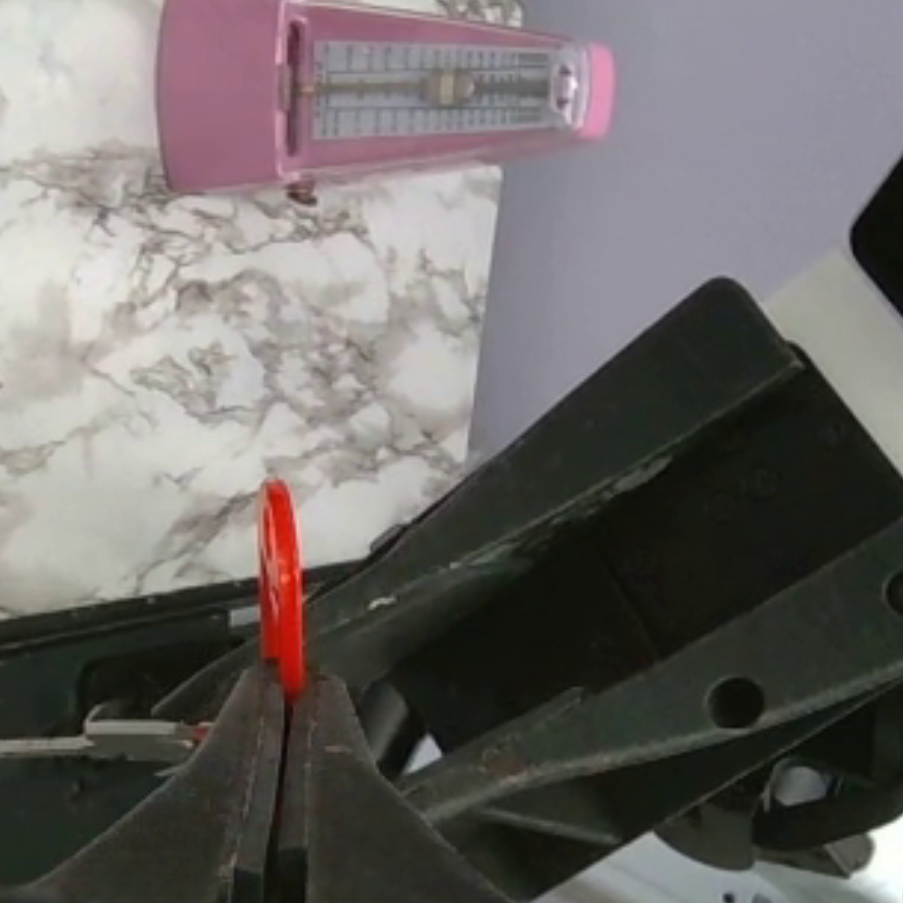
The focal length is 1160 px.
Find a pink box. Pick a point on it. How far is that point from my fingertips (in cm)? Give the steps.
Where the fingertips would meet: at (295, 699), depth ≈ 14.9 cm
Pink box: at (383, 90), depth ≈ 50.6 cm
Ahead = object depth - fingertip depth = 50.6 - 14.9 = 35.7 cm
Right of the fingertips ≈ 2.3 cm
Down from the fingertips ≈ -22.1 cm
Distance = √(ahead² + right² + down²) = √(35.7² + 2.3² + (-22.1)²) = 42.0 cm
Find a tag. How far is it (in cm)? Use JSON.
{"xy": [276, 575], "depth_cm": 13.2}
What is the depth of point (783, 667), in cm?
18.3
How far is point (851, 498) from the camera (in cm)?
19.6
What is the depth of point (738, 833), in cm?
32.0
